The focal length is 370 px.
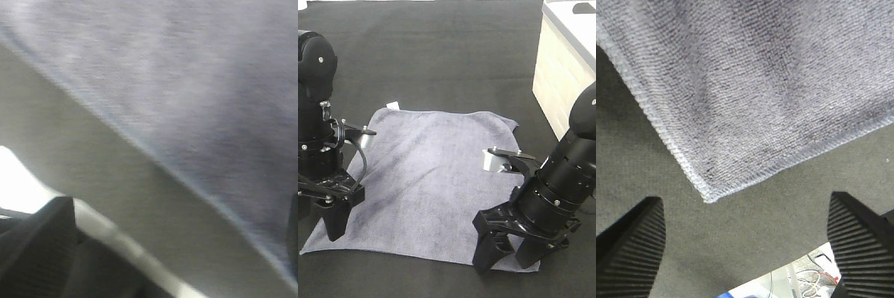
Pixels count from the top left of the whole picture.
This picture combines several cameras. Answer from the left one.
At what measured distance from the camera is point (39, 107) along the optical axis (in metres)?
0.178

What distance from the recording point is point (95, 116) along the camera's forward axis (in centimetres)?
16.3

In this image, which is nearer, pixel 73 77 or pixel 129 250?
pixel 73 77

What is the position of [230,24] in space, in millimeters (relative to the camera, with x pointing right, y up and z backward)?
(26, 40, -114)

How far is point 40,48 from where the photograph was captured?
163 mm

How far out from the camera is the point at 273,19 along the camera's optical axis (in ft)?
0.351

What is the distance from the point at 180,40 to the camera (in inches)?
4.97

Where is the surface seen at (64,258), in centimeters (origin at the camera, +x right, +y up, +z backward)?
(-2.4, -3.2, -11.3)

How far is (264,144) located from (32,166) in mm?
124

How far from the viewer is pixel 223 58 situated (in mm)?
121

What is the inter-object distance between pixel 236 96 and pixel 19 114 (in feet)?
0.370

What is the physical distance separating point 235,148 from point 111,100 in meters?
0.055

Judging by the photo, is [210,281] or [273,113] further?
[210,281]

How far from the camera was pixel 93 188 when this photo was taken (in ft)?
0.597

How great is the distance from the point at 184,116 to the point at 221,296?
0.275 ft

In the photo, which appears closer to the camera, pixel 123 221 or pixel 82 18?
pixel 82 18

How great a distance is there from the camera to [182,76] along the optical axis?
132 mm
